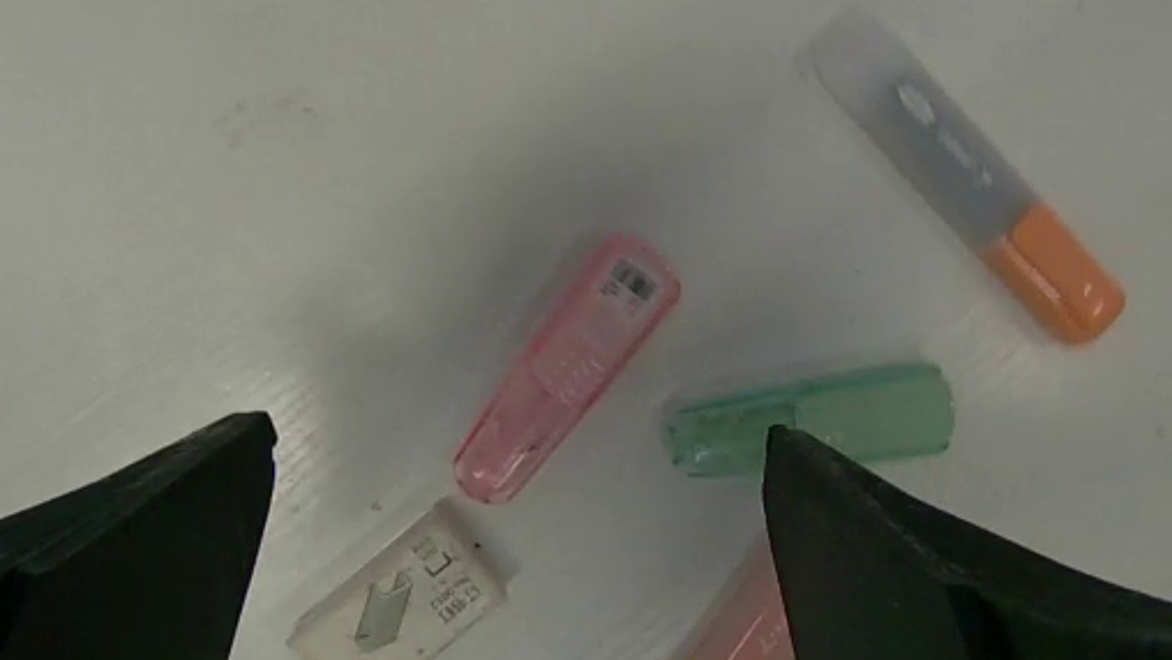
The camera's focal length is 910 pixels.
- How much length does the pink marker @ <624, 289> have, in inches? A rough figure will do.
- 3 inches
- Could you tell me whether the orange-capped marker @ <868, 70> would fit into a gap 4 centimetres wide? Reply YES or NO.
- YES
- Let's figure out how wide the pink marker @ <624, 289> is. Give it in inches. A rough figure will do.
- 1 inch
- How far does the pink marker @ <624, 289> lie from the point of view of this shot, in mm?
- 253 millimetres
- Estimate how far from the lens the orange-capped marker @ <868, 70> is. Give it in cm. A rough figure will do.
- 26 centimetres
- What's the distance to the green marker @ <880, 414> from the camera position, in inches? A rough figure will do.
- 10 inches
